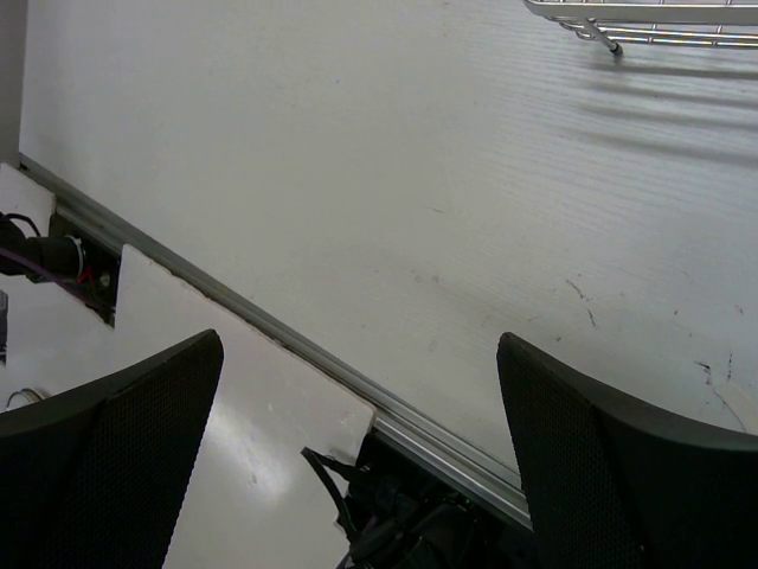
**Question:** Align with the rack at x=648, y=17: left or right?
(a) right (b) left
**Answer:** a

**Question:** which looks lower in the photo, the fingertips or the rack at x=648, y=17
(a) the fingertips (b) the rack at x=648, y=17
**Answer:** a

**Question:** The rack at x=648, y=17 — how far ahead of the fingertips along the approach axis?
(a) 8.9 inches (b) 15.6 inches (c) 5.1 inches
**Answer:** c

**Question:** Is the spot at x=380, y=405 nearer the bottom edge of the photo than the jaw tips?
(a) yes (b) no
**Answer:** a

